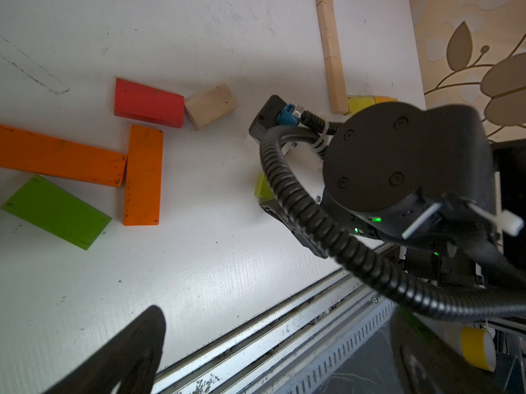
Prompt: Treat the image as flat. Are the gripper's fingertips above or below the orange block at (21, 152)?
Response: The gripper's fingertips appear below the orange block at (21, 152) in the image.

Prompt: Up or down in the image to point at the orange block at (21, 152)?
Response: Shift up, then it points at the orange block at (21, 152).

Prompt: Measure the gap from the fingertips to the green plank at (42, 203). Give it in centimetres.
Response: 20.1 centimeters, roughly.

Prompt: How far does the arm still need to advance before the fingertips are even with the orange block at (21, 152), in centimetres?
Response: 10.1 centimeters.

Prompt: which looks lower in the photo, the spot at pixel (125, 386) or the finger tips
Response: The spot at pixel (125, 386) is lower in the photo.

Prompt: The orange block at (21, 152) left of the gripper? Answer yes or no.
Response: yes

